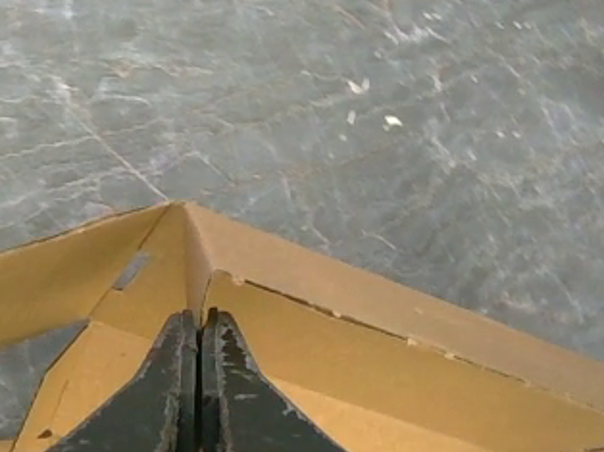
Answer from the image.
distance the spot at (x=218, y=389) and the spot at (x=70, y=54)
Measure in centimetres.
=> roughly 25.4 cm
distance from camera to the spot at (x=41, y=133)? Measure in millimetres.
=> roughly 302 mm
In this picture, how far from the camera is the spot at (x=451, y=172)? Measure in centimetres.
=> roughly 38.6 cm
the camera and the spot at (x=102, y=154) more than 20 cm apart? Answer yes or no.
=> yes
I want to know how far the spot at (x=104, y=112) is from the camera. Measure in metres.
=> roughly 0.318 m
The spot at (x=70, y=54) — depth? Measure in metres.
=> roughly 0.320 m
